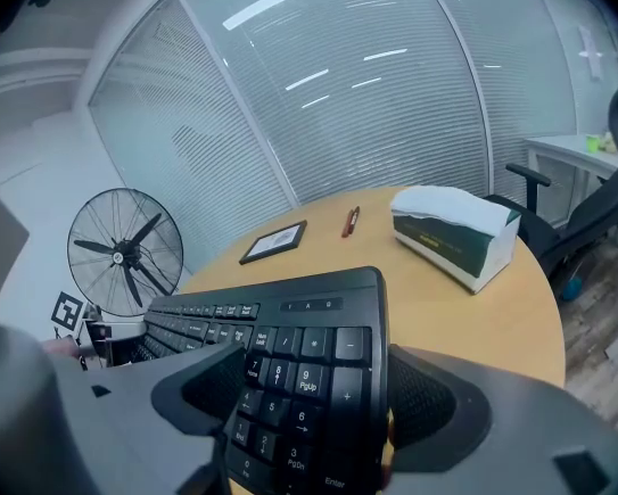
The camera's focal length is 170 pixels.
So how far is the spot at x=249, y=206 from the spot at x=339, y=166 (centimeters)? Straight line: 50.9 centimeters.
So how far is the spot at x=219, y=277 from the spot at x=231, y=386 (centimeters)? Straight line: 49.1 centimeters.
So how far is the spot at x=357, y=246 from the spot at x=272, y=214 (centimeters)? Straight line: 68.5 centimeters.
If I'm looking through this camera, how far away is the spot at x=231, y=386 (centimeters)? It's roughly 8.1 centimeters from the lens.
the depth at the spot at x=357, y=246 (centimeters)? Depth: 32.3 centimeters.
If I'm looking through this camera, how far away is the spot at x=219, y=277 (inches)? Roughly 20.0 inches.
